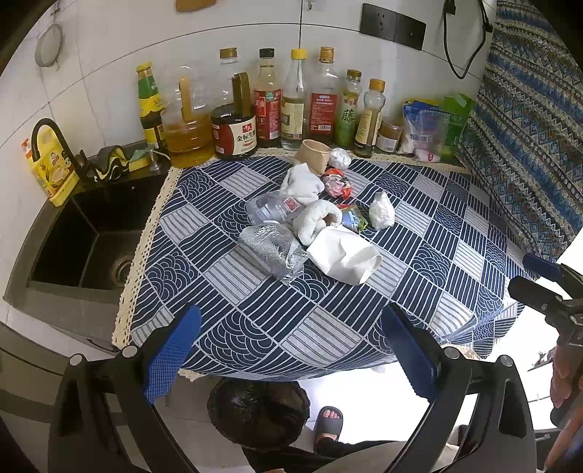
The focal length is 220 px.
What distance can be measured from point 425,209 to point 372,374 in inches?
37.34

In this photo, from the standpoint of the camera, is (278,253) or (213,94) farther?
(213,94)

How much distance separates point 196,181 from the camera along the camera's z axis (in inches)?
17.04

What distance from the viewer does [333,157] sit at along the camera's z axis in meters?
0.443

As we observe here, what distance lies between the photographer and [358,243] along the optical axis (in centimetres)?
30.3

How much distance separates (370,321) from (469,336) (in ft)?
1.613

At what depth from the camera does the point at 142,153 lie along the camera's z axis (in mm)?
470

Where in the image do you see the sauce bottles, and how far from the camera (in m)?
[270, 106], 0.429 m

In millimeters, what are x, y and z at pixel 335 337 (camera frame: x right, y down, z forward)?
(54, 118, 262)

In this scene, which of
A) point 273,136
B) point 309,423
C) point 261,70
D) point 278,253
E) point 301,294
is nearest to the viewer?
point 278,253

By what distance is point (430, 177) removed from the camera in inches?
19.28

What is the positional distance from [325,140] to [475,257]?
447mm

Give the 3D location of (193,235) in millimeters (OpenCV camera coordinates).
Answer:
(-166, -12, 353)

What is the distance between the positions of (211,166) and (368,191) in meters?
0.348

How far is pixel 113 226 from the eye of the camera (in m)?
0.555

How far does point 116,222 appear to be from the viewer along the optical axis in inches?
21.45

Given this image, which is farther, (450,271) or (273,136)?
(273,136)

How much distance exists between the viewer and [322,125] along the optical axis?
49.1cm
